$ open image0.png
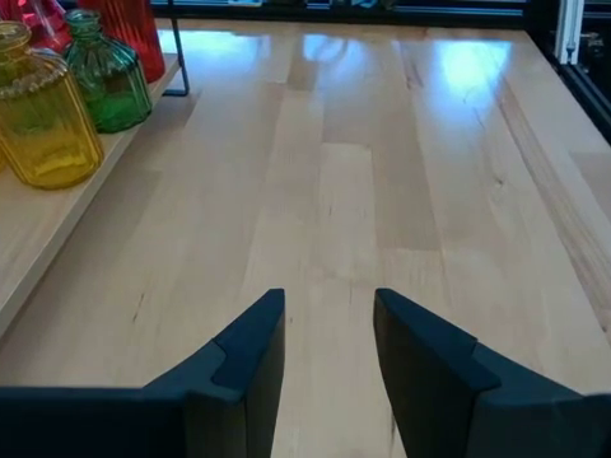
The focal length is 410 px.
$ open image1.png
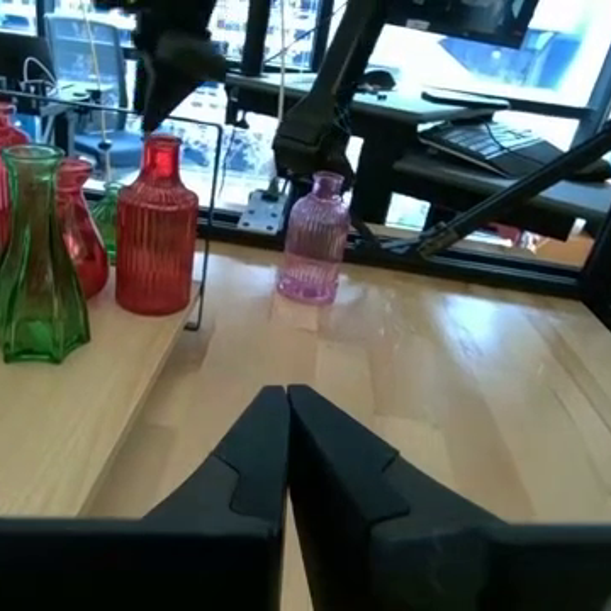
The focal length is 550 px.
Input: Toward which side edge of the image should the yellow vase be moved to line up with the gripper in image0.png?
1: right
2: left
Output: 1
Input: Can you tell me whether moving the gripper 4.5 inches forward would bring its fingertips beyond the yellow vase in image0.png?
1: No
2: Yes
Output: 1
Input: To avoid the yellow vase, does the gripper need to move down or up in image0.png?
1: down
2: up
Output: 1
